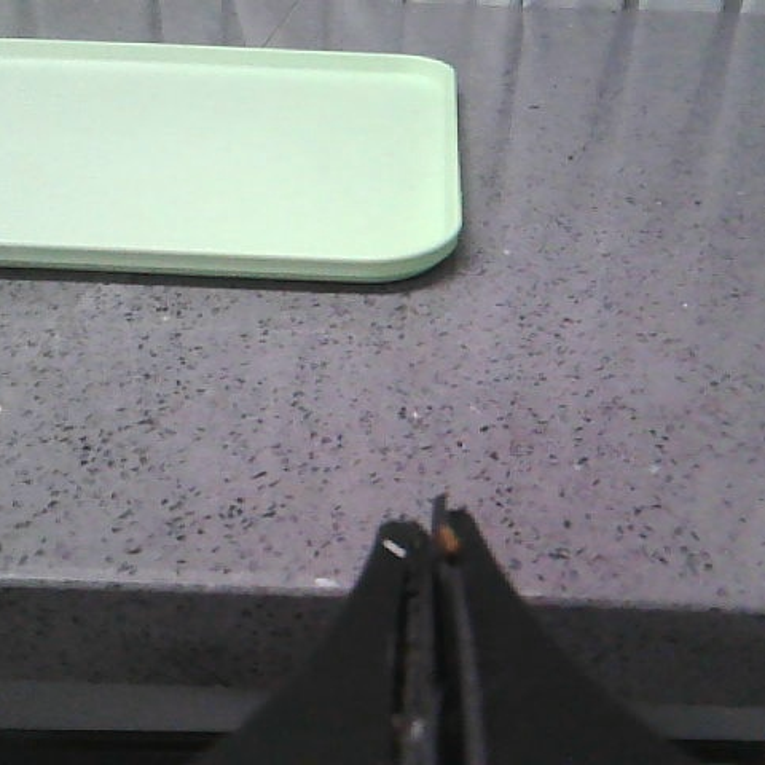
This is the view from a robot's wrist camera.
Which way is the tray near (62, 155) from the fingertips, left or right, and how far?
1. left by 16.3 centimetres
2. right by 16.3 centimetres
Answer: 1
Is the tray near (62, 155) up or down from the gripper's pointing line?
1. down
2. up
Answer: 2
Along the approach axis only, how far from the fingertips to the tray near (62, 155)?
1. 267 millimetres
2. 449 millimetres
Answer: 1
